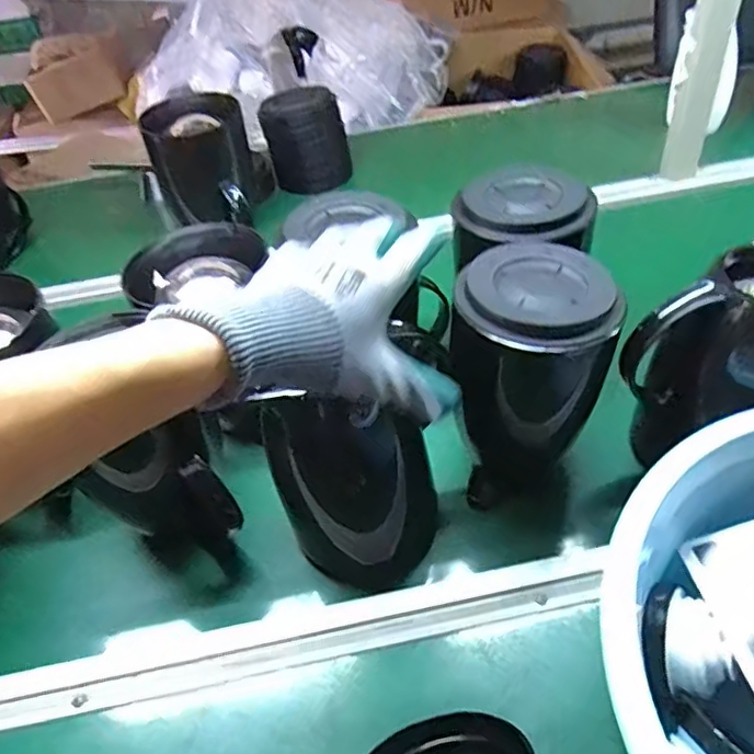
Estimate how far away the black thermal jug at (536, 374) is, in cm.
55.6
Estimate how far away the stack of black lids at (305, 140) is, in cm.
102.2
